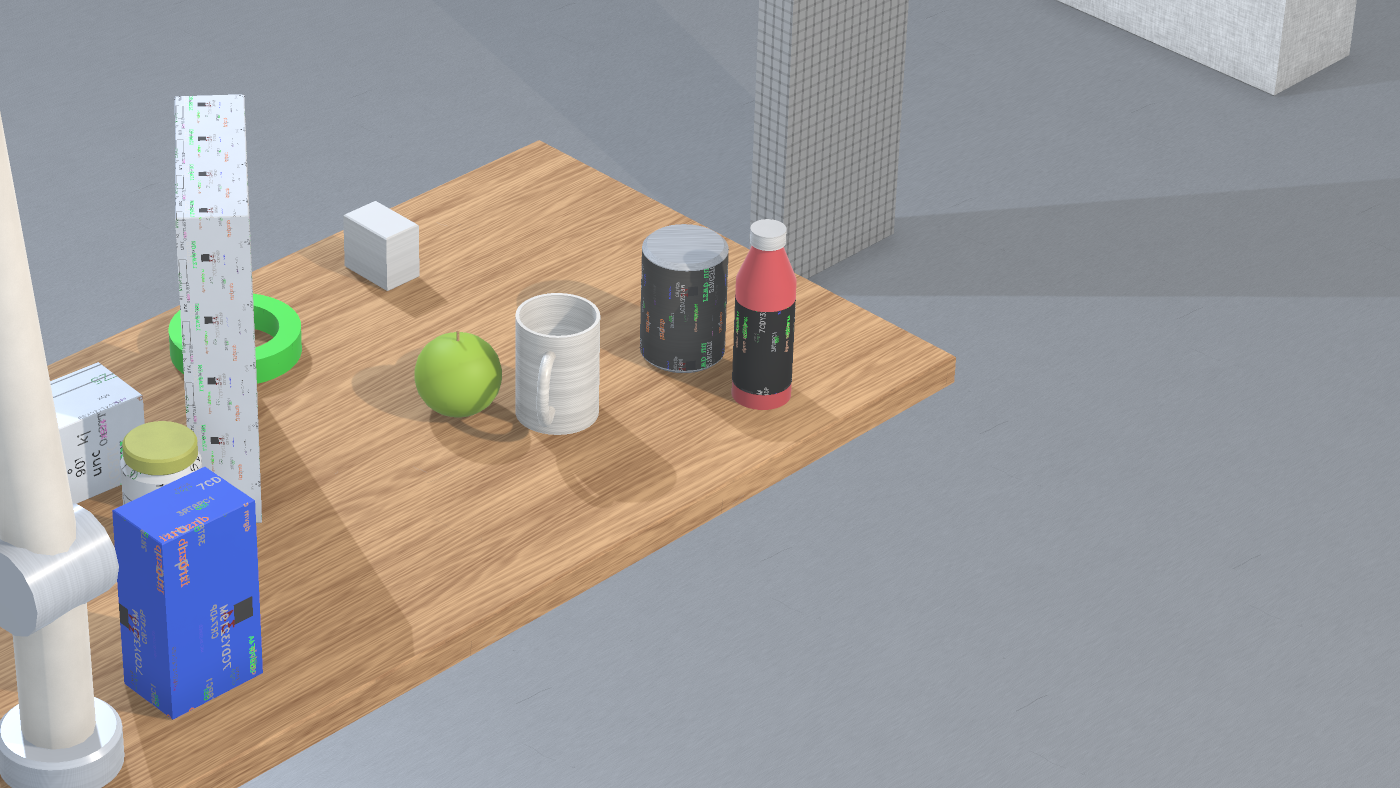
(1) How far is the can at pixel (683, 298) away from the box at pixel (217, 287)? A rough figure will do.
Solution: About 0.5 m
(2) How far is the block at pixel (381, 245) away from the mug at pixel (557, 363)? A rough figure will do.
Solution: About 0.3 m
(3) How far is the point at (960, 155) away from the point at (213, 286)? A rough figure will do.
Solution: About 2.1 m
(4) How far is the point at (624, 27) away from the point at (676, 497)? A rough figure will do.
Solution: About 2.1 m
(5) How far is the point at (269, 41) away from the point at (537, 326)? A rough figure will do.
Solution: About 2.0 m
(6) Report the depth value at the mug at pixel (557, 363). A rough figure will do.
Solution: About 3.1 m
